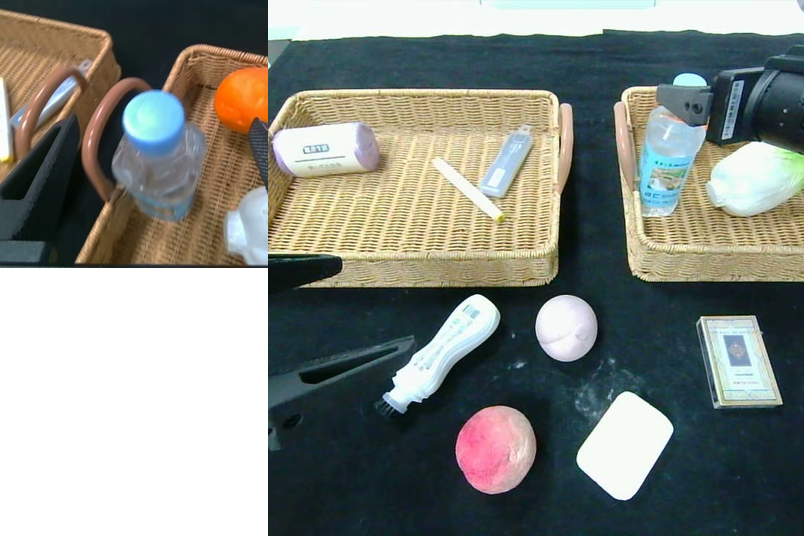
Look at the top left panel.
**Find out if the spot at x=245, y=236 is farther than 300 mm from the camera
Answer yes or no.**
no

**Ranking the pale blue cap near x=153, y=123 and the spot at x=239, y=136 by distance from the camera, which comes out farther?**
the spot at x=239, y=136

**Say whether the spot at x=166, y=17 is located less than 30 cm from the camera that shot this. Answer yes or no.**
no

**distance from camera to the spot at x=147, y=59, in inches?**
about 15.0 in

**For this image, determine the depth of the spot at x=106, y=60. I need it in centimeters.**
about 33.0 cm

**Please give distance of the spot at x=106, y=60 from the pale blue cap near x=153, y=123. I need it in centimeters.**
about 22.0 cm

